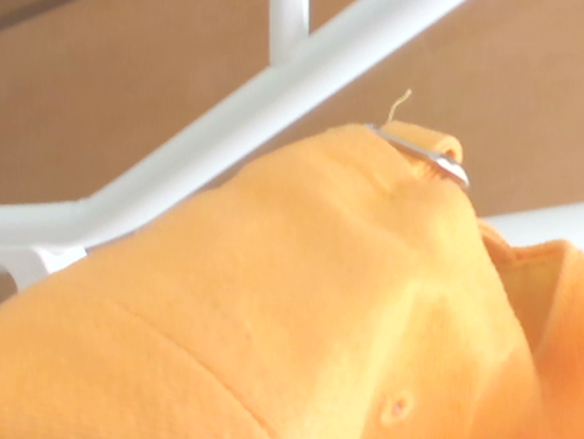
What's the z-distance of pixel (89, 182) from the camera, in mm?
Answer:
It's 1970mm away.
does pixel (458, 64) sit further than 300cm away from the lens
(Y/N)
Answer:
N
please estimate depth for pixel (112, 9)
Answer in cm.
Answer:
About 183.9cm.
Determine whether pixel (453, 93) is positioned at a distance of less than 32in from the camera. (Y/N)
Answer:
N
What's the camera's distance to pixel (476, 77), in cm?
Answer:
Maybe 163.4cm.
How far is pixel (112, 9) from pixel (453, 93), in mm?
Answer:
599mm or so.
